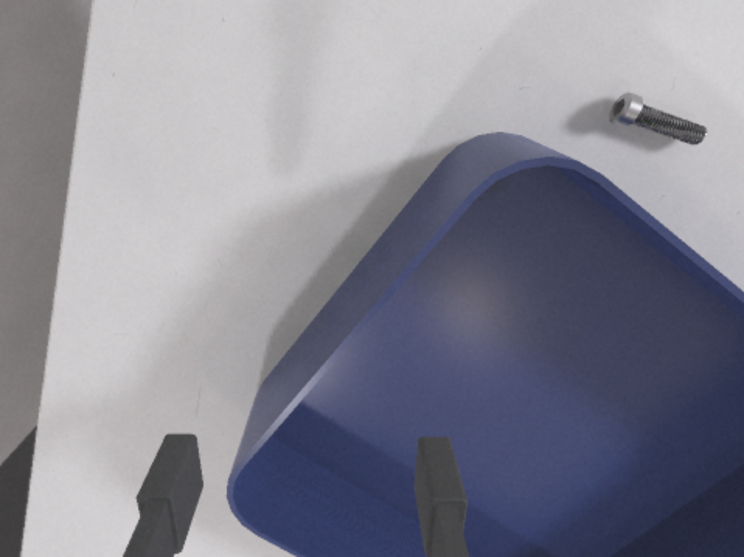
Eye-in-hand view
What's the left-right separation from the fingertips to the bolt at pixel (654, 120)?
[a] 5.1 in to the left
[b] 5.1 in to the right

b

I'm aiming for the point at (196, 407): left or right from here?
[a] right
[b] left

b

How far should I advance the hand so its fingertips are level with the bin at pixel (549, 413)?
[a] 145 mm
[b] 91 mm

b

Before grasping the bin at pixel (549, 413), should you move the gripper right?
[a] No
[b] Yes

b

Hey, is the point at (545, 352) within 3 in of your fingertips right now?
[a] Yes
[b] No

b

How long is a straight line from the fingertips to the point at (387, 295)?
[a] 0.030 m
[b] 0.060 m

b

